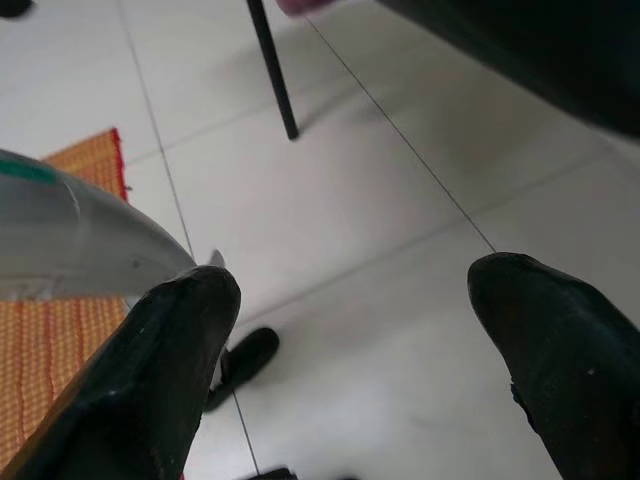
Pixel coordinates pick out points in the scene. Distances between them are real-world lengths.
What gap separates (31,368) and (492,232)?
0.936 metres

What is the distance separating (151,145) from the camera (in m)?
1.019

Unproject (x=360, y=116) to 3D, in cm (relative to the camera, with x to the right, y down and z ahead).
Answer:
(10.4, -30.2, 102.2)

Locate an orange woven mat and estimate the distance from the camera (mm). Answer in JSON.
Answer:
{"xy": [60, 331], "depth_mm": 784}

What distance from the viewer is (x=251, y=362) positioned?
706 mm

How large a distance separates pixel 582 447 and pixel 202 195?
91.2cm

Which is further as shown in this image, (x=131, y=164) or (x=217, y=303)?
(x=131, y=164)

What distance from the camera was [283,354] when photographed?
2.373 feet

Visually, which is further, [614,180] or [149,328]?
[614,180]

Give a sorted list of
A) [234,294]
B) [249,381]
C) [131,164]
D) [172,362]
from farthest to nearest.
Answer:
[131,164]
[249,381]
[234,294]
[172,362]

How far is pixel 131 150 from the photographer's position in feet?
3.321

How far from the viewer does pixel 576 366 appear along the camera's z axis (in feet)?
0.214

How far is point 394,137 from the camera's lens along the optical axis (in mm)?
974

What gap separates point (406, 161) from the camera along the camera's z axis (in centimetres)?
93.4

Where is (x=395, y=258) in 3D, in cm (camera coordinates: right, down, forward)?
(15.4, 4.6, 82.1)

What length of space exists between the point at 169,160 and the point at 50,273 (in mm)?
746

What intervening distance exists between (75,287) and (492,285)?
12.68 inches

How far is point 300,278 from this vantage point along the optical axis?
80.1cm

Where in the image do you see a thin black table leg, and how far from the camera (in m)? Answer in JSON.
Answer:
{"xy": [272, 70], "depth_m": 0.847}
